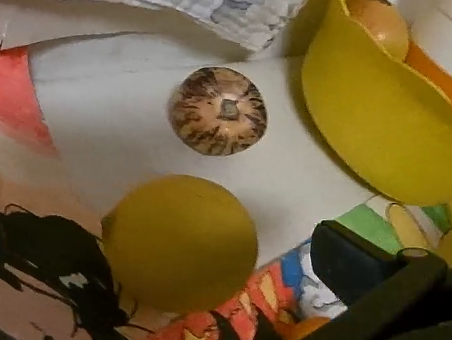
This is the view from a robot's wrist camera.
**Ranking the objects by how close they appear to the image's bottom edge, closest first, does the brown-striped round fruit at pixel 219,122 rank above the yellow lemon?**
no

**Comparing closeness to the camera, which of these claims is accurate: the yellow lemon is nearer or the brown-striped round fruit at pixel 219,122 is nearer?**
the yellow lemon is nearer

